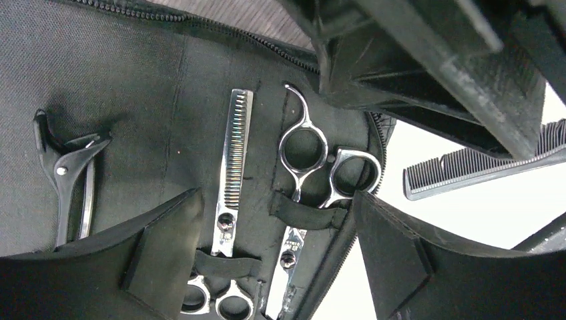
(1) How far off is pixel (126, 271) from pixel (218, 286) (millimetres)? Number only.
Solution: 116
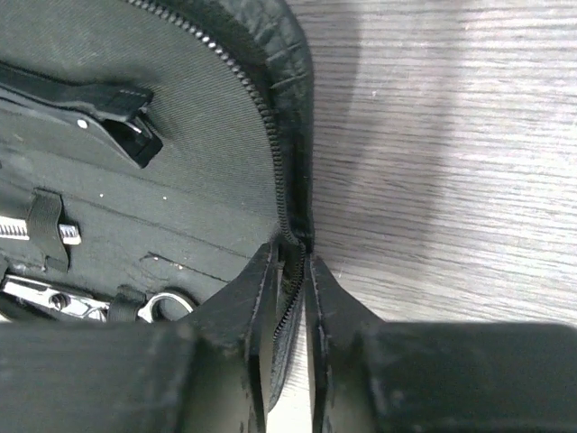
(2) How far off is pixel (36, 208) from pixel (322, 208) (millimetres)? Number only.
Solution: 140
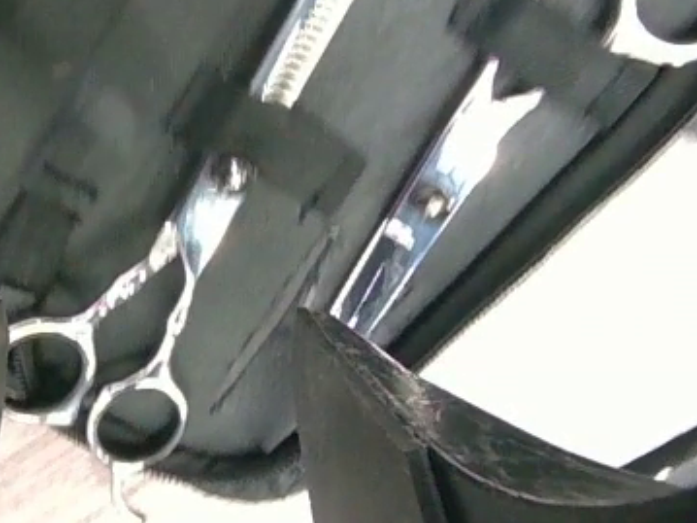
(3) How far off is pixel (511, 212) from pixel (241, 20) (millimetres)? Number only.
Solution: 78
